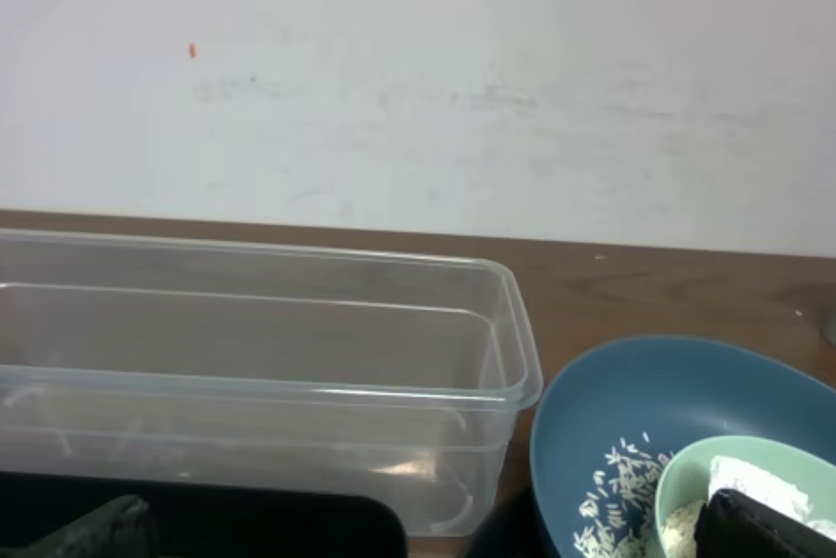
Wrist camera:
camera-to-dark-blue bowl at (679,388) distance - 33.4 cm
the dark-blue bowl at (679,388) left-right relation to gripper - right
